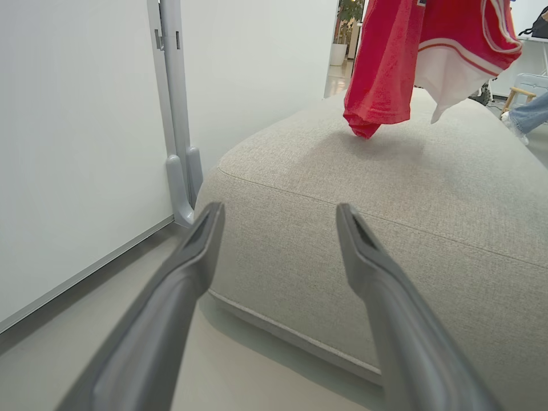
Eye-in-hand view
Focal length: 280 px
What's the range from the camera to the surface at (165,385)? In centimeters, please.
Depth: 6.2 cm.
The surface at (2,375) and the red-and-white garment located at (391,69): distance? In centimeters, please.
That's roughly 75.0 cm.
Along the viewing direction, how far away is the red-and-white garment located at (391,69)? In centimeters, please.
Somewhere near 33.8 cm.
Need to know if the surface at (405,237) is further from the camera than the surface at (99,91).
nope
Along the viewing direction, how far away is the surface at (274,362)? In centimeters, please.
The camera is 50.0 cm from the surface at (274,362).
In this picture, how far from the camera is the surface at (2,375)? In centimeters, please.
Close to 43.5 cm.
